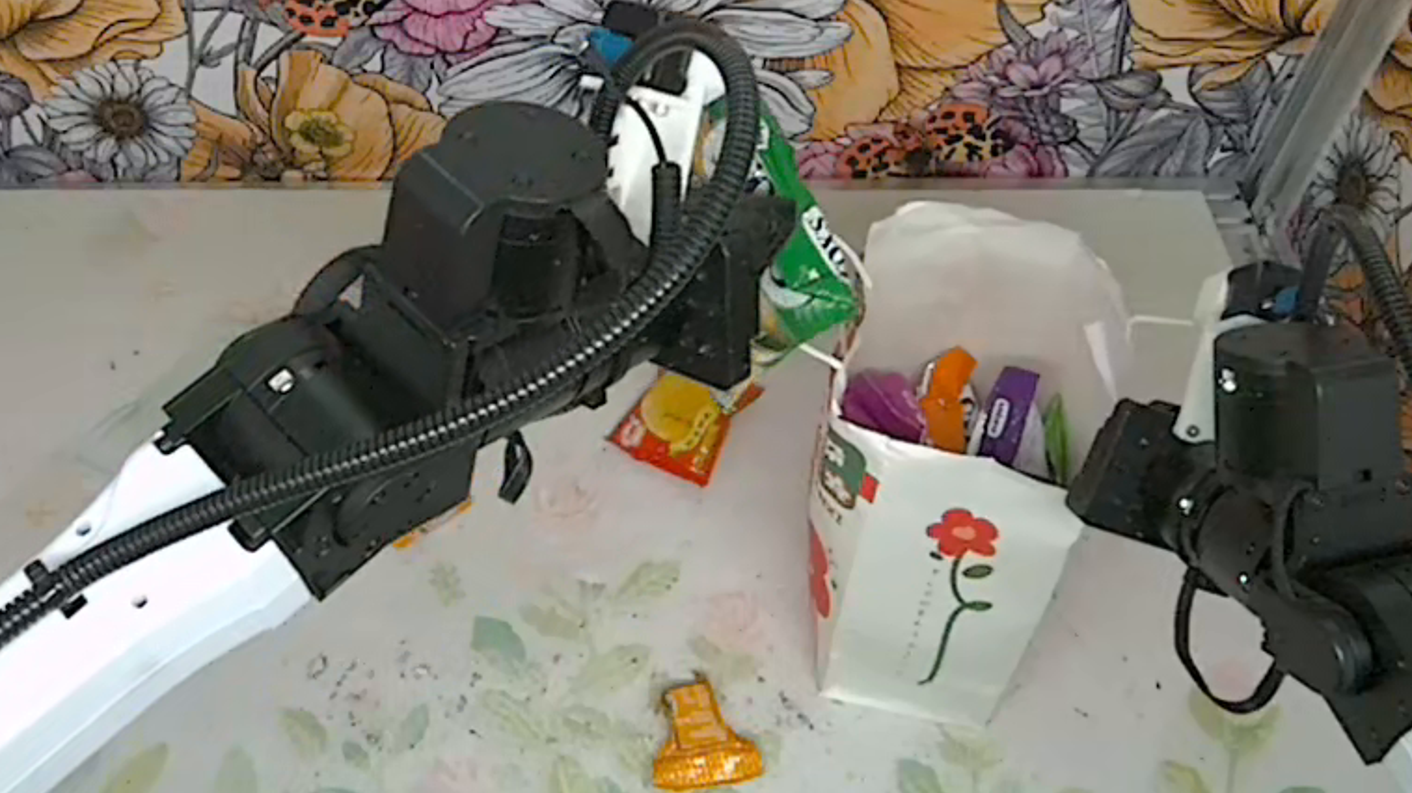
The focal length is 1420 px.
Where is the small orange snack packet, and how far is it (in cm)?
(701, 752), 89.9 cm
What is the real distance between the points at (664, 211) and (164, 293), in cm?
69.0
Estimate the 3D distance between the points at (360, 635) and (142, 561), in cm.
53.8
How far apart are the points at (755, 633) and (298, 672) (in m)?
0.310
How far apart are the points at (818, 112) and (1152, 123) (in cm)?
29.6
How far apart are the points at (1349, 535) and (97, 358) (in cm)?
87.1
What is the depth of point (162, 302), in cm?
115.2
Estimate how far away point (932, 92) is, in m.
1.201
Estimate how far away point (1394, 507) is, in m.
0.561
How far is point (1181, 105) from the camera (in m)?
1.221
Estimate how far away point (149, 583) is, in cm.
43.7
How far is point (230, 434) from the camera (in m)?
0.471
